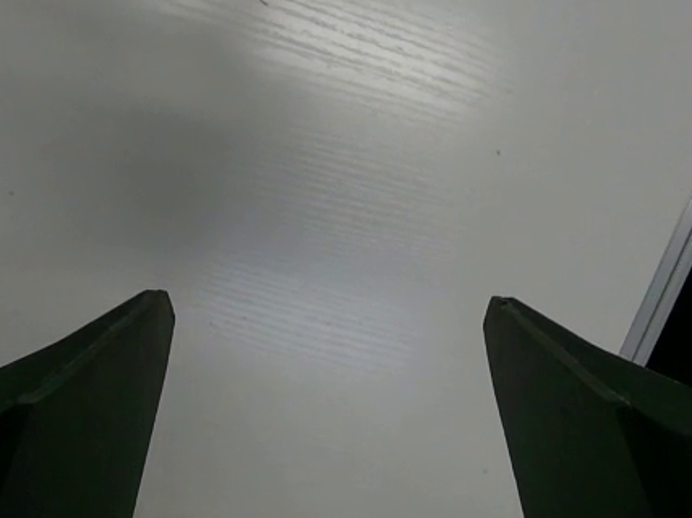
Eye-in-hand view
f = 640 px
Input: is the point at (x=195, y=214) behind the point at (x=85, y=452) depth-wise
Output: Yes.
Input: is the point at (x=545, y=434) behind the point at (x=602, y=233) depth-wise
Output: No.
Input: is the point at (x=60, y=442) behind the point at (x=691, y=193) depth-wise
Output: No.
